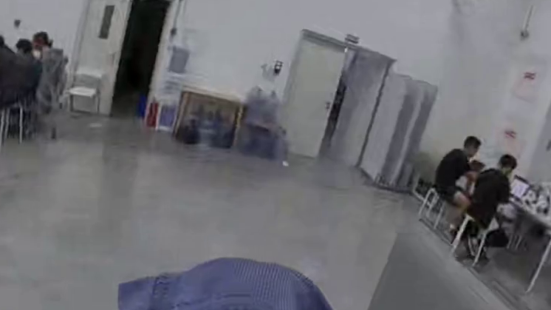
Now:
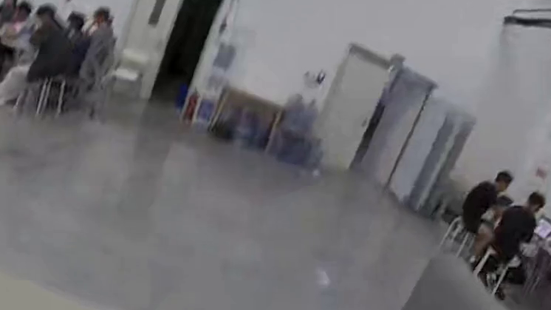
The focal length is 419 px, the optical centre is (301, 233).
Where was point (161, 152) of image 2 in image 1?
[127, 164]
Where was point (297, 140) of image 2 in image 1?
[262, 133]
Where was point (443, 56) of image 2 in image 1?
[397, 30]
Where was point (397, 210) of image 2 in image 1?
[371, 189]
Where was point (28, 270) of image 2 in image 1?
[8, 302]
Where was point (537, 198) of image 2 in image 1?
[508, 160]
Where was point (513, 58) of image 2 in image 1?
[467, 24]
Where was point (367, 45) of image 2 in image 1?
[319, 30]
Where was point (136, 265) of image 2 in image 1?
[114, 282]
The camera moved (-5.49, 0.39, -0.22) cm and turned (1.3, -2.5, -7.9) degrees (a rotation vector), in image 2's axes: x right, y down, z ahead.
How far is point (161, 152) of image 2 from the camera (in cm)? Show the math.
Match in image 1: (127, 164)
Lens distortion: too large to triangulate
Estimated depth ≈ 437.5 cm
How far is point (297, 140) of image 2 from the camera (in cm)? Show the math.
Match in image 1: (262, 133)
Lens distortion: small
With the camera's turn undone = (262, 133) rotated by (-1.3, 2.5, 7.9) degrees = (294, 140)
Shift in x = 294 - 297 = -3 px, too small to triangulate
Estimated depth ≈ 603.3 cm
